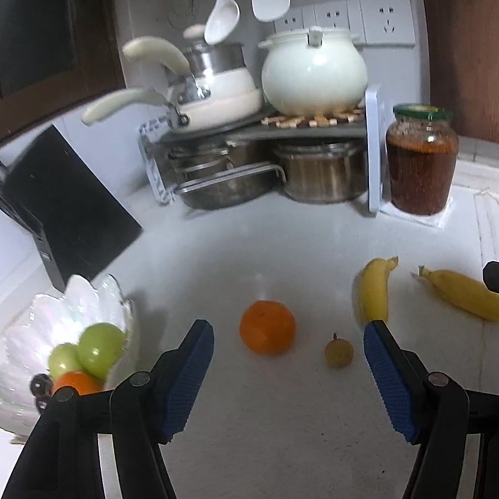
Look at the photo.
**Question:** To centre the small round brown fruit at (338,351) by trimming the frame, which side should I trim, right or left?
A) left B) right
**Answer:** A

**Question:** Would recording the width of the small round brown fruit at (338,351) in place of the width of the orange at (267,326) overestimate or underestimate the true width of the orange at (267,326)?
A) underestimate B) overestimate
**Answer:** A

